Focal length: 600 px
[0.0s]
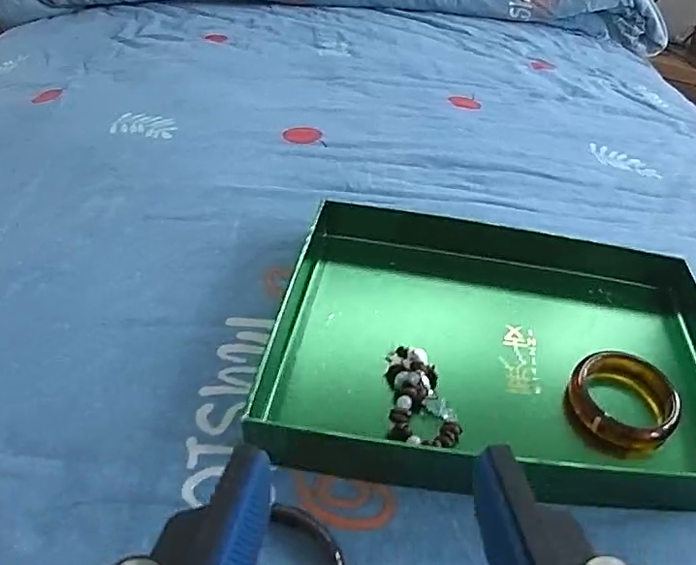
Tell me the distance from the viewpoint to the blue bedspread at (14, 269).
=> Looks like 41.8 centimeters.
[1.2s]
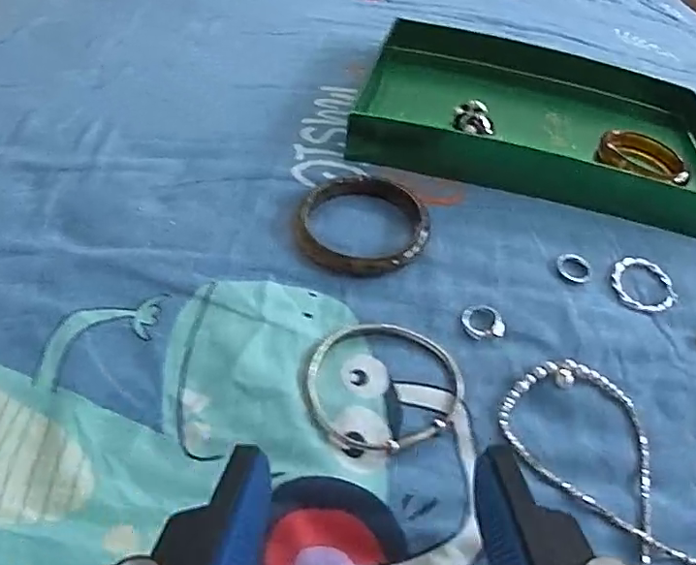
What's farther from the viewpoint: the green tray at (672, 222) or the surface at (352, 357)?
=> The green tray at (672, 222), it's more distant.
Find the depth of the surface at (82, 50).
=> Looks like 52.0 centimeters.
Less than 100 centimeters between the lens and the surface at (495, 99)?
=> yes
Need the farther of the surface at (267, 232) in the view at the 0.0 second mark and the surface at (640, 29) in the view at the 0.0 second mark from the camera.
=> Probably the surface at (640, 29) in the view at the 0.0 second mark.
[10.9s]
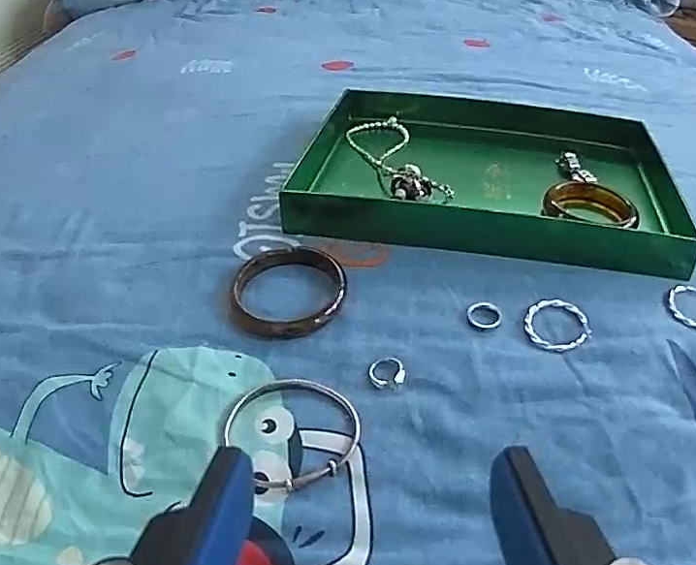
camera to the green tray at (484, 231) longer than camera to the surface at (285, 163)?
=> no
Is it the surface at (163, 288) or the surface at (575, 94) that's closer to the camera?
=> I'd say the surface at (163, 288).
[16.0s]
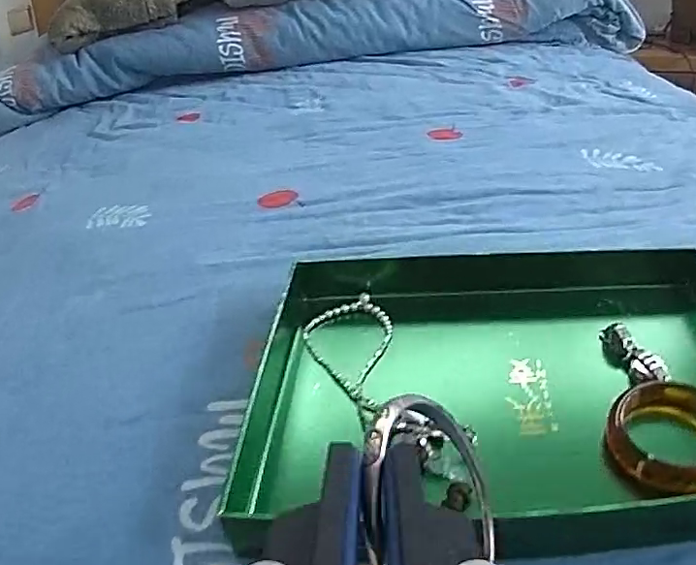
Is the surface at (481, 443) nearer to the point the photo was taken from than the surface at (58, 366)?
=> yes
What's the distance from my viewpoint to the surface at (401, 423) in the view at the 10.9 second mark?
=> It's about 30.2 centimeters away.
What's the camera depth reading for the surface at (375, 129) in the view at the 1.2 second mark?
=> That's 36.4 centimeters.
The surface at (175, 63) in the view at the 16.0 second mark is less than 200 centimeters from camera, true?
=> yes
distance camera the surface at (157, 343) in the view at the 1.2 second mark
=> Looks like 27.2 centimeters.
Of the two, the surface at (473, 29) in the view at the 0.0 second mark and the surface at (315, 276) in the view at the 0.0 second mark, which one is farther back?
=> The surface at (473, 29) in the view at the 0.0 second mark.
